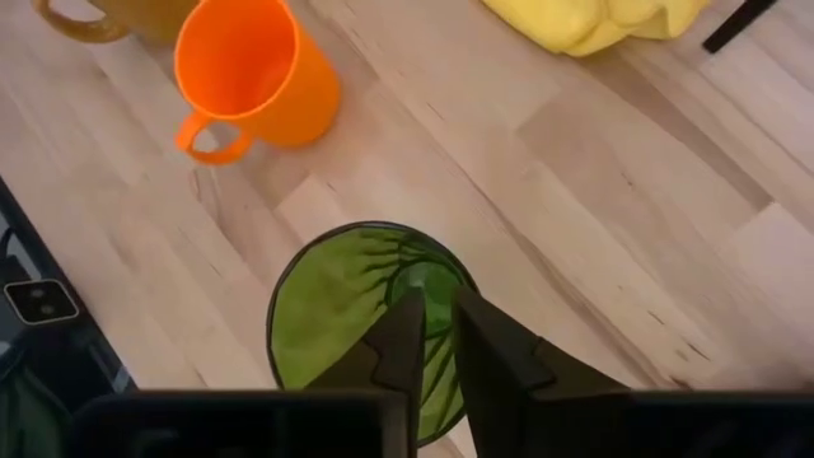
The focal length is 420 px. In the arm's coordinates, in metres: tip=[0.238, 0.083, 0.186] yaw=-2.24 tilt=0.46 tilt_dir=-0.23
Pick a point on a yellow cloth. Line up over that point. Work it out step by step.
Yellow cloth: at (575, 27)
Going straight down, the gripper lands at: (475, 270)
Error right in the picture ≈ 0.070 m
Error up in the picture ≈ 0.165 m
Picture right, in the arm's axes = (cos(yaw), sin(yaw)) = (cos(-2.24), sin(-2.24)) = (-0.620, -0.784)
Picture up, in the arm's axes = (-sin(yaw), cos(yaw)) = (0.784, -0.620)
Move = error right · picture right + error up · picture up = 0.070 · (-0.620, -0.784) + 0.165 · (0.784, -0.620) = (0.086, -0.157) m
Target = tip + move = (0.238, 0.083) + (0.086, -0.157) = (0.324, -0.074) m
Length of the move = √(0.086² + (-0.157)²) = 0.179 m
Already lined up (within 0.02 m)? 0.179 ≥ 0.02, so no
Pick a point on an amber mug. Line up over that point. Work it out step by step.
Amber mug: at (148, 24)
Going straight down, the gripper lands at: (475, 270)
Error right in the picture ≈ -0.260 m
Error up in the picture ≈ 0.200 m
Picture right, in the arm's axes = (cos(yaw), sin(yaw)) = (cos(-2.24), sin(-2.24)) = (-0.620, -0.784)
Picture up, in the arm's axes = (-sin(yaw), cos(yaw)) = (0.784, -0.620)
Move = error right · picture right + error up · picture up = -0.260 · (-0.620, -0.784) + 0.200 · (0.784, -0.620) = (0.318, 0.080) m
Target = tip + move = (0.238, 0.083) + (0.318, 0.080) = (0.556, 0.163) m
Length of the move = √(0.318² + 0.080²) = 0.328 m
Already lined up (within 0.02 m)? 0.328 ≥ 0.02, so no
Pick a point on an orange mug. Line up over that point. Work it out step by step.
Orange mug: at (258, 82)
Going straight down, the gripper lands at: (475, 270)
Error right in the picture ≈ -0.169 m
Error up in the picture ≈ 0.149 m
Picture right, in the arm's axes = (cos(yaw), sin(yaw)) = (cos(-2.24), sin(-2.24)) = (-0.620, -0.784)
Picture up, in the arm's axes = (-sin(yaw), cos(yaw)) = (0.784, -0.620)
Move = error right · picture right + error up · picture up = -0.169 · (-0.620, -0.784) + 0.149 · (0.784, -0.620) = (0.222, 0.040) m
Target = tip + move = (0.238, 0.083) + (0.222, 0.040) = (0.460, 0.123) m
Length of the move = √(0.222² + 0.040²) = 0.226 m
Already lined up (within 0.02 m)? 0.226 ≥ 0.02, so no
